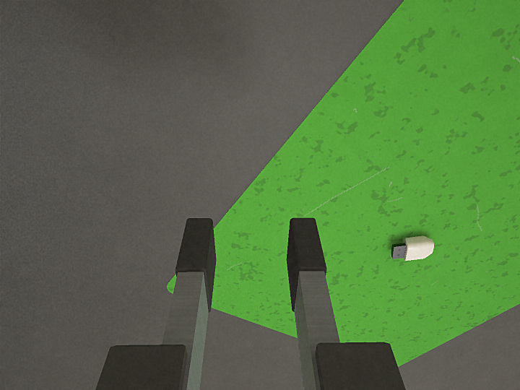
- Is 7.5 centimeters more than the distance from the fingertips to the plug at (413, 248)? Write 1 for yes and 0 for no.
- 0
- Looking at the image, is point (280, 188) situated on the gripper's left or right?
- Right.
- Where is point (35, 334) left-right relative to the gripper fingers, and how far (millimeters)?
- 213 millimeters to the left.
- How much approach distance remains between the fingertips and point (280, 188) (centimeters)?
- 9.0 centimeters.
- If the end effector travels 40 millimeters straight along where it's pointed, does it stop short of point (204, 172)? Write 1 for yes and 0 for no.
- 1
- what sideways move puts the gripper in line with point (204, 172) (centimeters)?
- 3.0 centimeters to the left.
